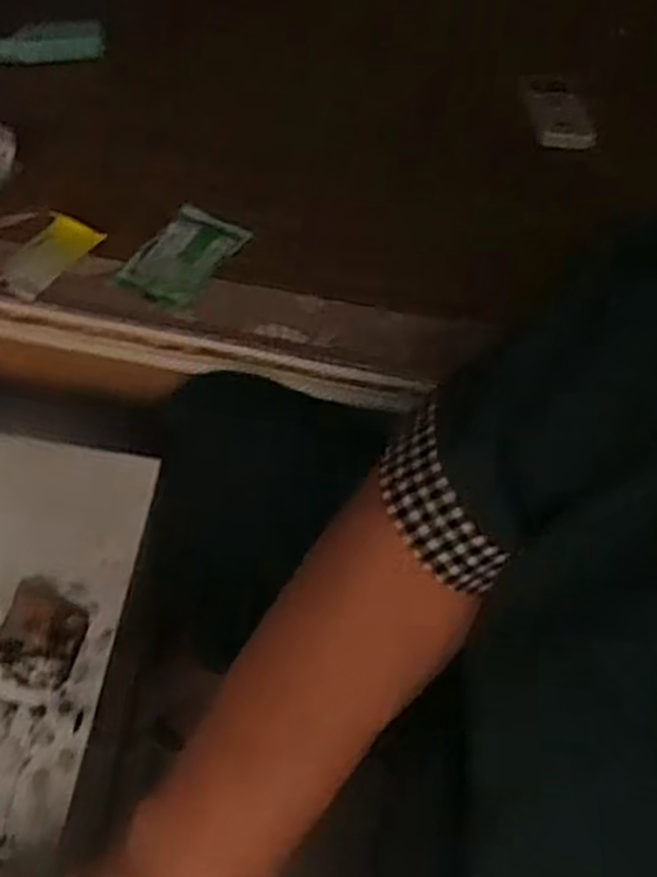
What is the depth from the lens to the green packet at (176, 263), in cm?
67.7
